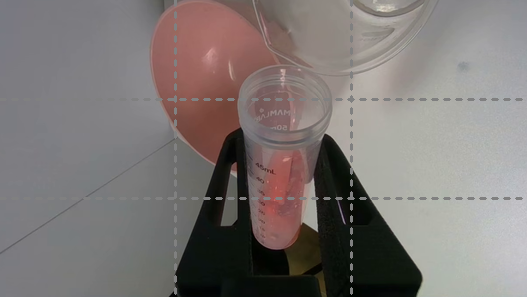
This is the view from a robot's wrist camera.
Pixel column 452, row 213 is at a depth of 25 cm.
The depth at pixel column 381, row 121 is 25 cm.
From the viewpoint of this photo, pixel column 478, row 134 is 21 cm away.
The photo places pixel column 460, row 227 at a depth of 26 cm.
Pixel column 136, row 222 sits 45 cm from the camera.
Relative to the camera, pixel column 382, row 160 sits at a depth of 27 cm.
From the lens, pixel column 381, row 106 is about 24 cm away.
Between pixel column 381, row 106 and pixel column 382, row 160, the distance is 5 cm.
